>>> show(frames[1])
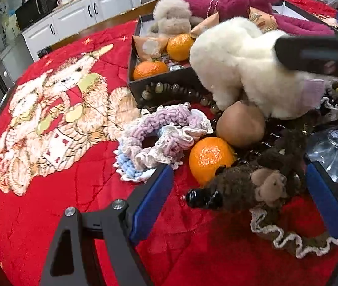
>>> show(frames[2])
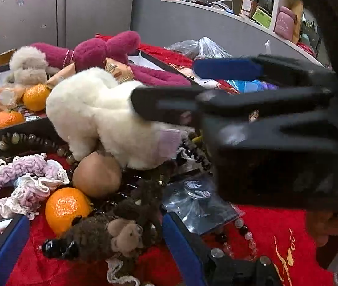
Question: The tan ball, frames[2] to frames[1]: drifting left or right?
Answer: right

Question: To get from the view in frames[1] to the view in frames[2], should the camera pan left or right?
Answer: right

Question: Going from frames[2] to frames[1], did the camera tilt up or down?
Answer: down

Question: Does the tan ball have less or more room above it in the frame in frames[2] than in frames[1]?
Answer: more

